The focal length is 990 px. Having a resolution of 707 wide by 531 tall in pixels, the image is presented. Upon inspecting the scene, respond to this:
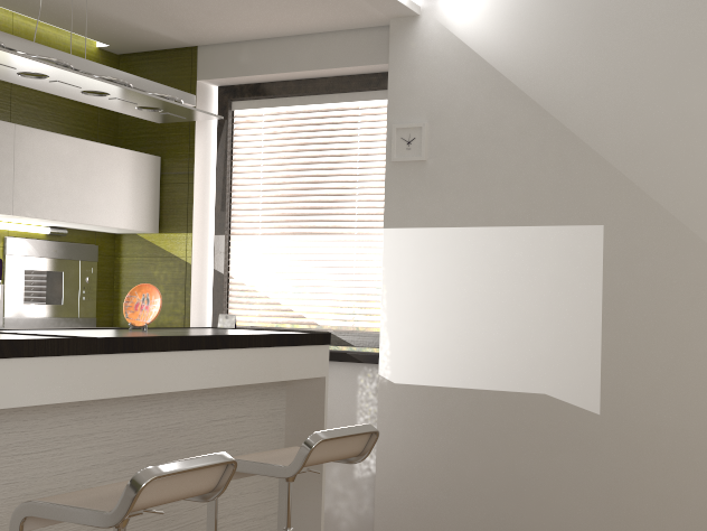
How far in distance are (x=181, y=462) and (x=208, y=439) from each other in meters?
1.51

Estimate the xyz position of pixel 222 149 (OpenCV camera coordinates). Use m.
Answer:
(-0.74, -0.65, 5.72)

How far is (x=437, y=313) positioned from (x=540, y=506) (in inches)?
40.4

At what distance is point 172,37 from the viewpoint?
5.47 m

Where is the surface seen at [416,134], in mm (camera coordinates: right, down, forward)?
(307, -626, 4829)

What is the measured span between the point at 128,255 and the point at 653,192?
9.94 feet

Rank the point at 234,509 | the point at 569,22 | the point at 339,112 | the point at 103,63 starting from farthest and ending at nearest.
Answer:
the point at 339,112, the point at 103,63, the point at 569,22, the point at 234,509

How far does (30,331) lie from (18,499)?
28.6 inches

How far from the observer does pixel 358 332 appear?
207 inches

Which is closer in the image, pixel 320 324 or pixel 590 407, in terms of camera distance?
pixel 590 407

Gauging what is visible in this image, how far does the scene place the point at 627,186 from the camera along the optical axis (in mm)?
4347

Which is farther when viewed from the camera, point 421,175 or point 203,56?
point 203,56

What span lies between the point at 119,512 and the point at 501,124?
2877 millimetres

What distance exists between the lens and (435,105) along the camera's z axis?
481 centimetres

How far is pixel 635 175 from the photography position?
4333 mm

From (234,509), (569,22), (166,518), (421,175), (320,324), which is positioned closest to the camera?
(166,518)

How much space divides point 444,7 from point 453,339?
1586 millimetres

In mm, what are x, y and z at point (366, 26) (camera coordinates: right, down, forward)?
(67, -1201, 5094)

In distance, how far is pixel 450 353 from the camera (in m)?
4.70

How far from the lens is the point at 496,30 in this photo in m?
4.68

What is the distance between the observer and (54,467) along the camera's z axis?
128 inches

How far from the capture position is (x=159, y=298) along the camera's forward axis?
4055mm

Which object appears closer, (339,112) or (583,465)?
(583,465)
